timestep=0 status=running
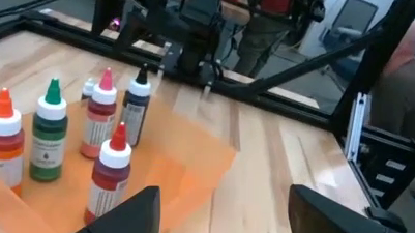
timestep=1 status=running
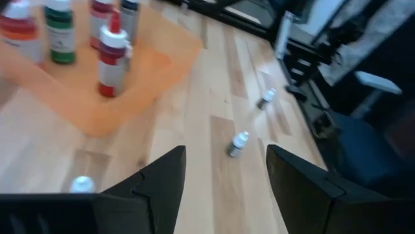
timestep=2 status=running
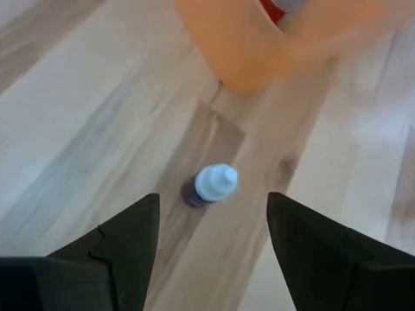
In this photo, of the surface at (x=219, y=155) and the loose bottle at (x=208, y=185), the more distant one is the surface at (x=219, y=155).
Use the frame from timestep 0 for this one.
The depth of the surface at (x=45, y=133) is thirty-four centimetres.
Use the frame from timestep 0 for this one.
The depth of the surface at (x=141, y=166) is forty-five centimetres.
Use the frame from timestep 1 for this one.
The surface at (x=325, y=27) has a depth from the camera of three hundred eleven centimetres.
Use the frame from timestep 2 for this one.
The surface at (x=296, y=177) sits twenty centimetres from the camera.
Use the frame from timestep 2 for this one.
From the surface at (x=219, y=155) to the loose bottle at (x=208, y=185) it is five centimetres.
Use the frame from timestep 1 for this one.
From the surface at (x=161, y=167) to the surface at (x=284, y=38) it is seventy-two centimetres.
